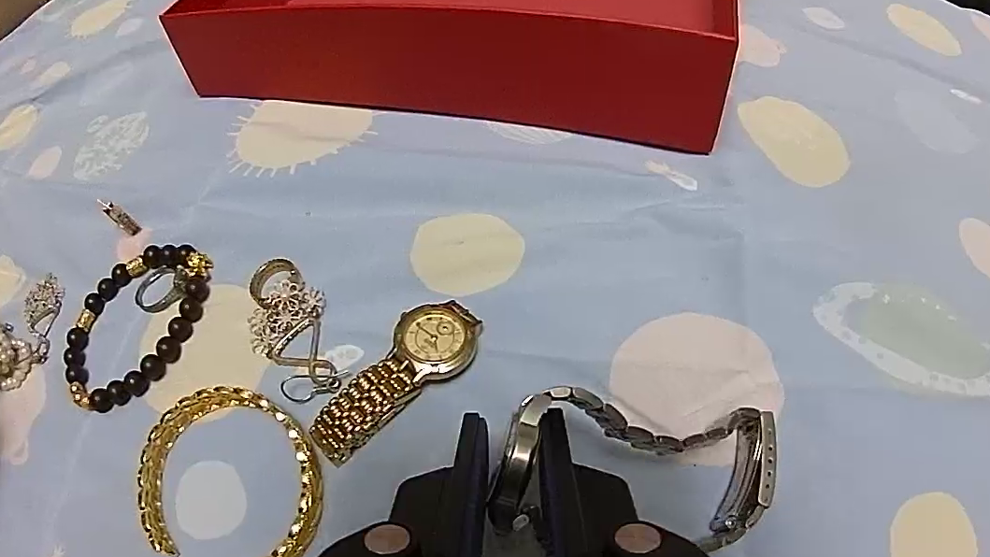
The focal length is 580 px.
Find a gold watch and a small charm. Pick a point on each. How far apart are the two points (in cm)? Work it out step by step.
Gold watch: pixel (435, 340), depth ≈ 15.7 cm
Small charm: pixel (45, 298), depth ≈ 18.2 cm
Difference in the image plane ≈ 17.3 cm
Depth difference = 18.2 - 15.7 = 2.5 cm
Distance = √(difference in the image plane² + depth difference²) = √(17.3² + 2.5²) = 17.5 cm
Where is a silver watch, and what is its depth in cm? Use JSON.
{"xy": [512, 475], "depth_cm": 11.2}
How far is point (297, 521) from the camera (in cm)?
13.2
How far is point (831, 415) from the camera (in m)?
0.137
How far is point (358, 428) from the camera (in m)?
0.143
